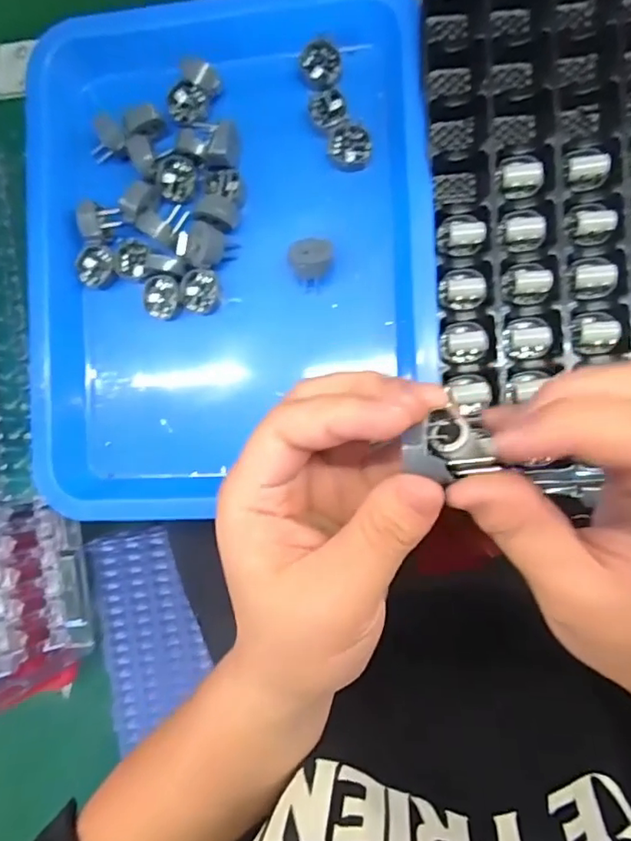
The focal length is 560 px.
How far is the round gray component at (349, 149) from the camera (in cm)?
36.8
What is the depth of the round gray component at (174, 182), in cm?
37.9
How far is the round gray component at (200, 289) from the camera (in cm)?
37.8
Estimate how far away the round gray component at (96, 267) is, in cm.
38.6
